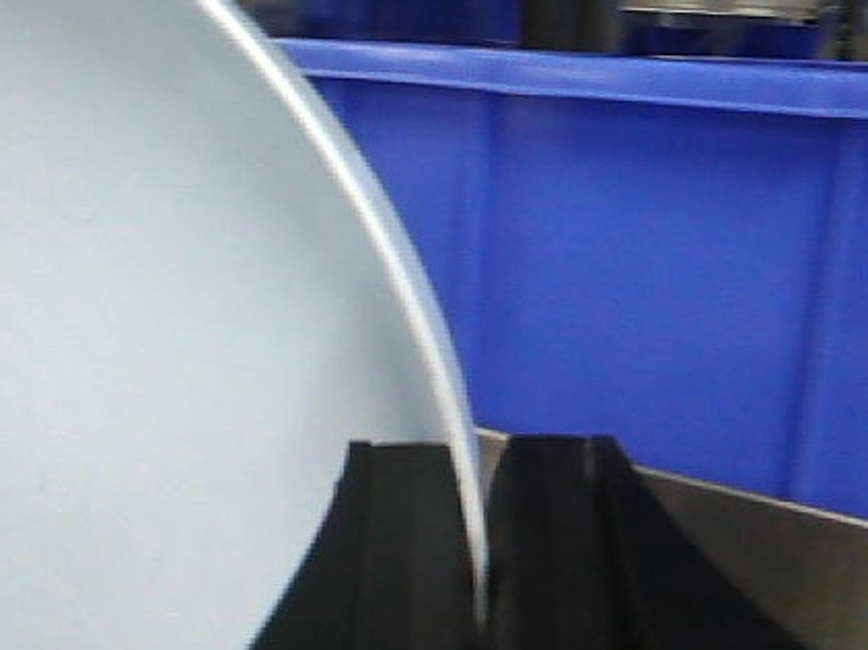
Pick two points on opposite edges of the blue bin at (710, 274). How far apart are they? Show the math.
Real size ≈ 15.2 cm
Opposite edges: (702, 476), (720, 60)
Size in the image = √((720 - 702)² + (476 - 60)²) = 416 px
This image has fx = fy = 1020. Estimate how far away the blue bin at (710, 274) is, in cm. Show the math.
Distance = focal length · real size / size in the image = 1020 · 15.2 / 416 = 37.3 cm
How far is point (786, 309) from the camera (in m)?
0.358
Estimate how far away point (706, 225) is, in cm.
36.3
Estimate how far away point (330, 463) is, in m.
0.145
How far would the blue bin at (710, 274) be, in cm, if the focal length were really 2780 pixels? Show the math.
Distance = focal length · real size / size in the image = 2780 · 15.2 / 416 = 101.6 cm
